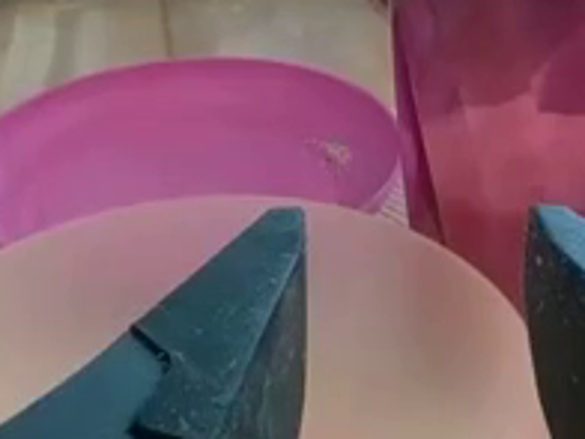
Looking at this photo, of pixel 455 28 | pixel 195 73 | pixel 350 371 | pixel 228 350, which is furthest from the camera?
pixel 195 73

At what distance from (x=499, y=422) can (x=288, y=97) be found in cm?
28.0

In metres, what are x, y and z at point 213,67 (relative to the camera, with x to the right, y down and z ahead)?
(-0.041, -0.081, 0.509)

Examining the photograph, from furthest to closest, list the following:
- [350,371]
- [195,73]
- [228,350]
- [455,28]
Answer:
[195,73] > [350,371] > [455,28] > [228,350]

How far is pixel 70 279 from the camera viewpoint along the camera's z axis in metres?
0.296

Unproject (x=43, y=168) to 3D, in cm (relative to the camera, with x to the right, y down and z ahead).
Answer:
(-11.5, -2.5, 45.7)

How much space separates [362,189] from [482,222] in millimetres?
142

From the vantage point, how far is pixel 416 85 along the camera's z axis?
285 mm

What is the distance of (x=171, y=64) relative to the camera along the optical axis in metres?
0.509

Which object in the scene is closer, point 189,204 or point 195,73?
point 189,204

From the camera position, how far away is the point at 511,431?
23.4 cm

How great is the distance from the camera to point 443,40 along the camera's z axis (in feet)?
0.879

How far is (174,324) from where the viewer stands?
0.079 m

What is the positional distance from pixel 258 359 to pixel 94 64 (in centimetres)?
54.0

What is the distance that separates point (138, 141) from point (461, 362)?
10.15 inches

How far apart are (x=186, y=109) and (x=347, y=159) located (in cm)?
9.4

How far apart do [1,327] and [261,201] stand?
85 mm

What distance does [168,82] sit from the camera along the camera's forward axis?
50.5 centimetres

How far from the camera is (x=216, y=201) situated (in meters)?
0.310

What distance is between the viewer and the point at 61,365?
0.292 metres

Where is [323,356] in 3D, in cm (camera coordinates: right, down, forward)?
(1.0, 4.1, 30.5)

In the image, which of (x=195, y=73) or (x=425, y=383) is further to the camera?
(x=195, y=73)
